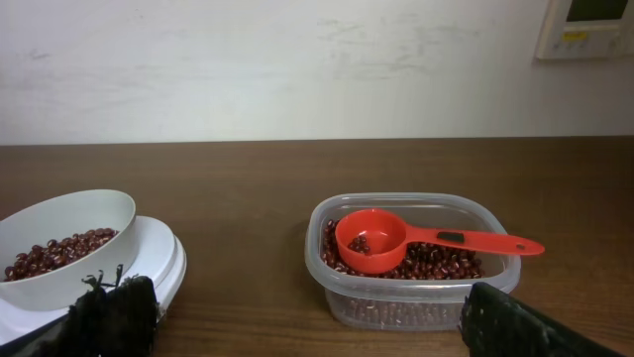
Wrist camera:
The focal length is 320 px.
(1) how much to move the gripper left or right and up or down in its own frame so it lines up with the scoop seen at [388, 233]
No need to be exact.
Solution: right by 6 centimeters; down by 9 centimeters
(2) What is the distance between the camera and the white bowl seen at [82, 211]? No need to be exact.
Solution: 32 centimeters
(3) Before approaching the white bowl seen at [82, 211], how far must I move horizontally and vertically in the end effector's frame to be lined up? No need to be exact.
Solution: left by 24 centimeters; down by 9 centimeters
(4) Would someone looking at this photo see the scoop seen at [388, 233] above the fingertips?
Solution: yes
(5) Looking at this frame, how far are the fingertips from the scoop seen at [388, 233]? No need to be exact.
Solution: 20 centimeters
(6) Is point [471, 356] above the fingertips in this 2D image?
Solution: no
